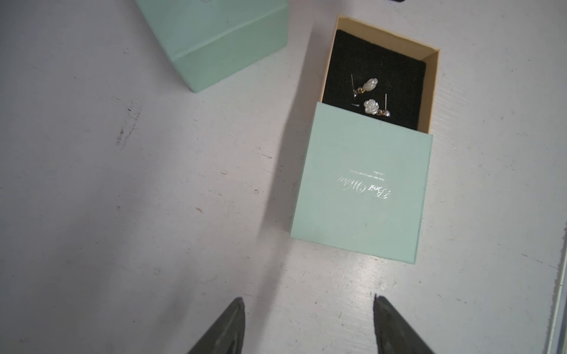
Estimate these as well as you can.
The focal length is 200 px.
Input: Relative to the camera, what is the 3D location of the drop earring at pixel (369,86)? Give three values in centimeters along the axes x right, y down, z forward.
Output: (6.4, -7.4, 16.3)
